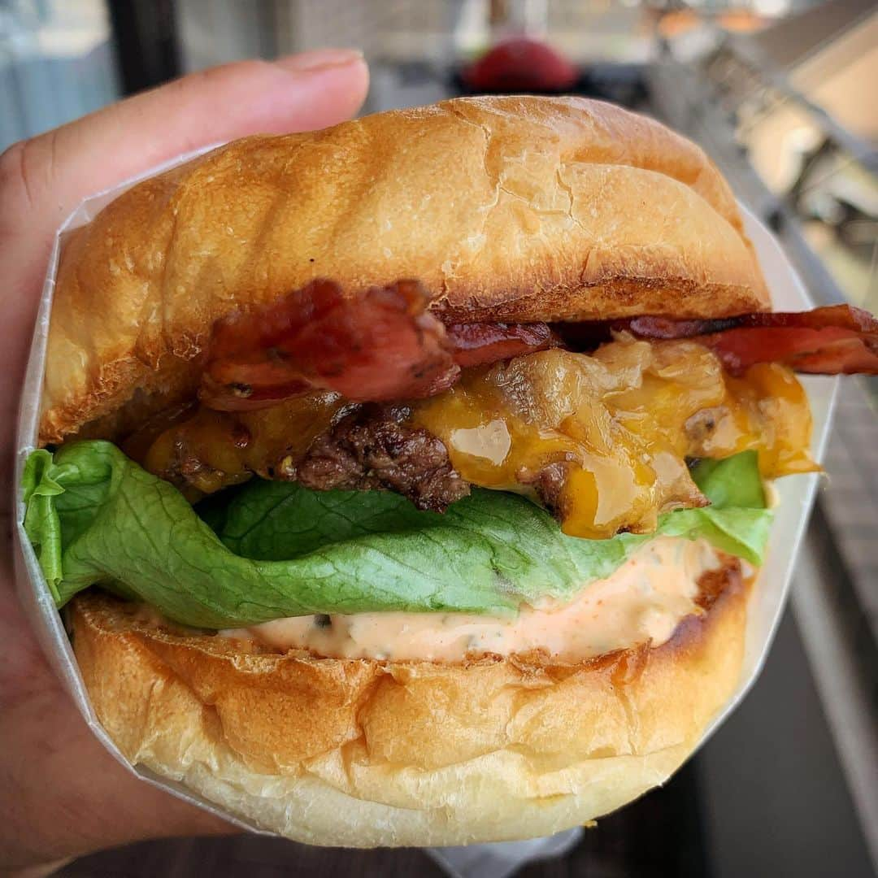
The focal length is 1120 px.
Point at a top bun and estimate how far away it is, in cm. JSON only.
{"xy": [393, 223], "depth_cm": 14.4}
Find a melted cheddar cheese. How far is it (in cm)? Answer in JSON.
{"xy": [547, 430], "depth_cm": 15.9}
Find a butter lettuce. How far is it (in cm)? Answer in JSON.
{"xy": [333, 541], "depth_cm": 17.4}
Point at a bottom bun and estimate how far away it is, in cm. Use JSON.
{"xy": [406, 727], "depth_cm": 15.6}
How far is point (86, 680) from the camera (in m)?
0.17
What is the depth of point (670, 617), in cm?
17.6
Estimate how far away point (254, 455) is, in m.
0.17
